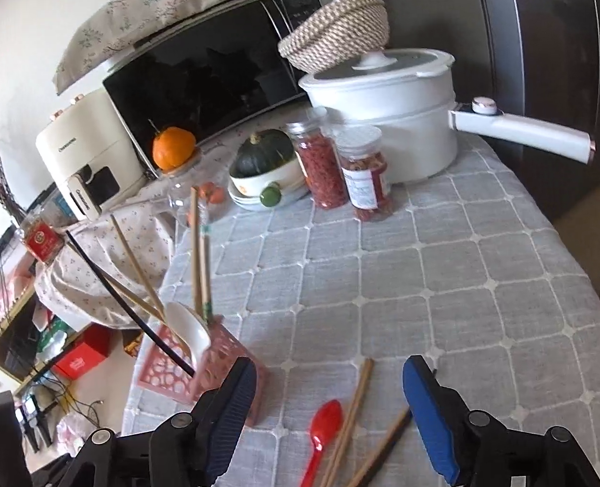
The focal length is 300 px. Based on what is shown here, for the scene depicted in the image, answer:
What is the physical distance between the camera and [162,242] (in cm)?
63.9

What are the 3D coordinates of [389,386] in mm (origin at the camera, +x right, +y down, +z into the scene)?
(78, 124, 228)

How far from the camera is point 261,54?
499mm

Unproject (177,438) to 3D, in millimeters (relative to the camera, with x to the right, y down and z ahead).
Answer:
(-35, 51, 62)

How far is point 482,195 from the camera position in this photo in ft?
1.147

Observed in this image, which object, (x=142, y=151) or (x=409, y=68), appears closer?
(x=409, y=68)

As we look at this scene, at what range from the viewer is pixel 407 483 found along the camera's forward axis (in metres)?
0.160

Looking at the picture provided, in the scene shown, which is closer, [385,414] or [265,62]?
[385,414]

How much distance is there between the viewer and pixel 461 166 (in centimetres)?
40.8

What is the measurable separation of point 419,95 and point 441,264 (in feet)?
0.696

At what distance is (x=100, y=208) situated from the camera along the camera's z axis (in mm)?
549

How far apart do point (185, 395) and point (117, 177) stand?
58.6 cm

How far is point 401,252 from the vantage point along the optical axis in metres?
0.336

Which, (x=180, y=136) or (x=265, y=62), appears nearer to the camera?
(x=180, y=136)

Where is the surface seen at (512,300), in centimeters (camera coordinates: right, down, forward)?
(21.1, 5.0, 23.6)

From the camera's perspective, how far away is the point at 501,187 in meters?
0.347

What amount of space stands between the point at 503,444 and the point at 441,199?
0.369 metres

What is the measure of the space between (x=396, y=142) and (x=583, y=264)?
610mm

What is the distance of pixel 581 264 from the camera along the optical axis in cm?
48.4

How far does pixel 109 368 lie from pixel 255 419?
0.896 meters

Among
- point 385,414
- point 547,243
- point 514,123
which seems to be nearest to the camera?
point 385,414

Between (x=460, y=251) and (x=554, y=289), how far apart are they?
120mm

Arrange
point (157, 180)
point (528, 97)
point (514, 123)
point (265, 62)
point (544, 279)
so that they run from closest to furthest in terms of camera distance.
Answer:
1. point (544, 279)
2. point (514, 123)
3. point (528, 97)
4. point (265, 62)
5. point (157, 180)
